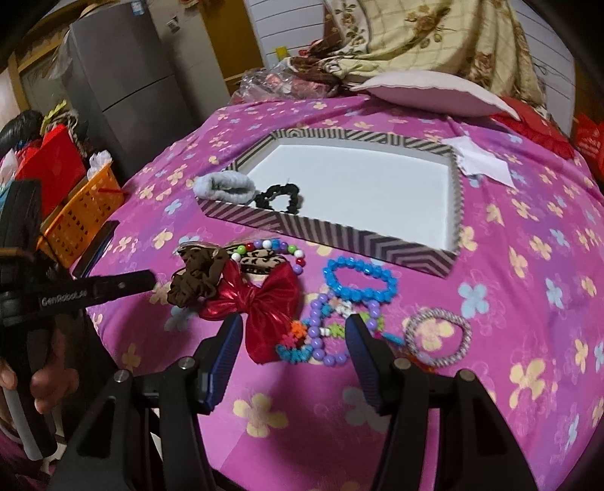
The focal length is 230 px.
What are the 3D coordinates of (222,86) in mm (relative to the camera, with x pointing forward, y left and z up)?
(1238, 485, 1207)

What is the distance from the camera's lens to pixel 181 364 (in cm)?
7.3

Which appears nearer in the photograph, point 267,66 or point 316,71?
point 316,71

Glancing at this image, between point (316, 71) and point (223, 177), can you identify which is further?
point (316, 71)

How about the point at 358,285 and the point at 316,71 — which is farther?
the point at 316,71

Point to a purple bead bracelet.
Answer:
(332, 332)

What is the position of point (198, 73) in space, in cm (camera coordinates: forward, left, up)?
(118.3, 67.8, 134.8)

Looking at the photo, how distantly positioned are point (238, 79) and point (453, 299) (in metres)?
1.581

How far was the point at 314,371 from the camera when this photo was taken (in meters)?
0.165

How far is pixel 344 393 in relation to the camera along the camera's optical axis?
0.149 m

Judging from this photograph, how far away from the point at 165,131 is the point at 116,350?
138.9 cm

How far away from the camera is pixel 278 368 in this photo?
0.566ft

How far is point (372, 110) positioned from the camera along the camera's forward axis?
49.0 centimetres

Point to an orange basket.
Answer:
(81, 215)

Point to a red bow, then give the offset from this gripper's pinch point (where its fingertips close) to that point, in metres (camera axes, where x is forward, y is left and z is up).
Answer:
(264,302), offset (0.065, 0.024, -0.001)

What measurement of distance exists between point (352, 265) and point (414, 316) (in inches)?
2.99

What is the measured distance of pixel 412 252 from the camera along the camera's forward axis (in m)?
0.181

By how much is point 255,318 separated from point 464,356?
181 millimetres

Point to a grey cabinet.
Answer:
(125, 83)

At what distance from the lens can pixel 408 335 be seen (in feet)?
0.492

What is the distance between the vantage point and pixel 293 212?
27.8cm

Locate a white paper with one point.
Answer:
(479, 161)

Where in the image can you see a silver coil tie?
(438, 338)
